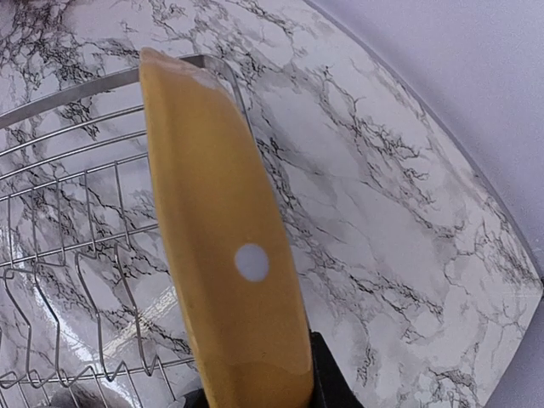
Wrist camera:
Which would the camera see as farther away: the point at (x=130, y=25) or the point at (x=41, y=148)? -> The point at (x=130, y=25) lies farther out.
Which would the camera see as farther away: the point at (x=59, y=28) or the point at (x=84, y=203)? -> The point at (x=59, y=28) lies farther out.
Find the distance between the point at (x=435, y=363) and the camera. Use millimeters. A rough figure will do. -> It's roughly 250 mm from the lens.
Is the gap between the camera and the point at (x=371, y=373) smaller than 100 mm? -> no
Need depth of the point at (x=477, y=321) from the camera. Use millimeters. A rough figure will do. -> Maybe 268 mm.
How far apart are the point at (x=130, y=25) and the point at (x=59, y=28) in real space, point to point? Use millimeters. A rough figure will do. -> Approximately 111 mm.
